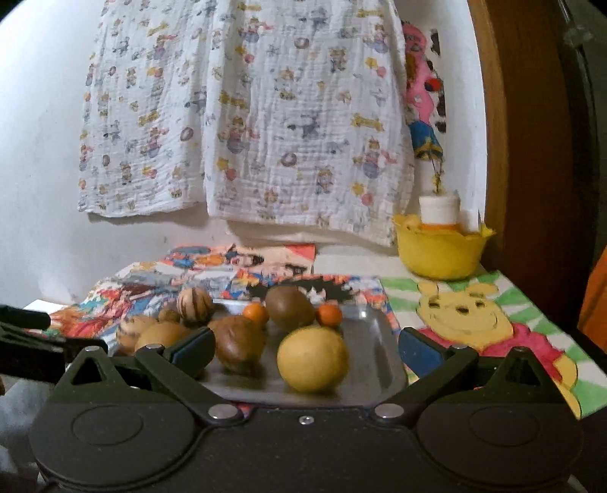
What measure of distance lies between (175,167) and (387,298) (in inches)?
22.51

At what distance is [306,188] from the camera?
61.6 centimetres

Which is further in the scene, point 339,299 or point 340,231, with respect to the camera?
point 340,231

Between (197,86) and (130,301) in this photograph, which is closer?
(130,301)

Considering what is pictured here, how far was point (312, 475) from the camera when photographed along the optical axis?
3.7 centimetres

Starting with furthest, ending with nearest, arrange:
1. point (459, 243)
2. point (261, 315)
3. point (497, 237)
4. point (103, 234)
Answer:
point (103, 234) → point (497, 237) → point (459, 243) → point (261, 315)

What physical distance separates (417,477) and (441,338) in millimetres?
318

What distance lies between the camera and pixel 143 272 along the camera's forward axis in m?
0.506

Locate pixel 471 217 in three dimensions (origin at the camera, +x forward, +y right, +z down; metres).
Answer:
(0.498, 0.331, -0.090)

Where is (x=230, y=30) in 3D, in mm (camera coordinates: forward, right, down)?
(498, -185, -560)

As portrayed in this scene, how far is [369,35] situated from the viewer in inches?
19.07

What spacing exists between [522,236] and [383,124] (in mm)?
381

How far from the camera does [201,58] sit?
0.542 meters

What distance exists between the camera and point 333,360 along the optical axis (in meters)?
0.206

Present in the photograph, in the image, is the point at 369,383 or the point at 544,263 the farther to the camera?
the point at 544,263

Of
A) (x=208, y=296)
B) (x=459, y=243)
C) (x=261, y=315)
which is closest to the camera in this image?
(x=261, y=315)

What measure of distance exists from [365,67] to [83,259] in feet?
3.455

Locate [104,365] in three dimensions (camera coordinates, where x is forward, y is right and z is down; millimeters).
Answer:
(61, -57, 29)

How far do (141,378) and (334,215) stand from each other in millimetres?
581

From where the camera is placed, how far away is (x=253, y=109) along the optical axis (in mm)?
575

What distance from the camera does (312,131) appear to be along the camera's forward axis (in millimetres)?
580

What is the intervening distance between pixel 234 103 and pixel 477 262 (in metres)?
0.613

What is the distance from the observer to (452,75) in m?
0.512
